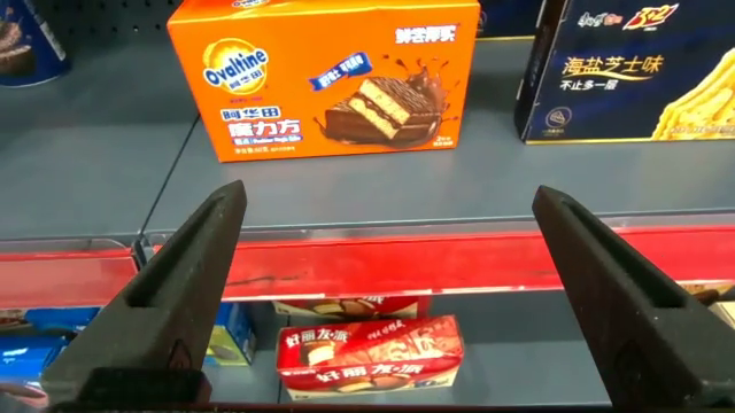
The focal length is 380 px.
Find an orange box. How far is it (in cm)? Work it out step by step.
Position in the image: (325, 76)
Edges: (188, 80), (466, 80)
Size in pixels = 466 - 188 = 278 px
Actual size ~ 17.0 cm
Distance = focal length * actual size / size in pixels = 380 * 17.0 / 278 = 23.2 cm
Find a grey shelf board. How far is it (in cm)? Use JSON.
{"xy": [98, 124], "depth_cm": 31.9}
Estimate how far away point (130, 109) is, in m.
0.334
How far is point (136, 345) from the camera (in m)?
0.065
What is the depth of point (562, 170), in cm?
25.6
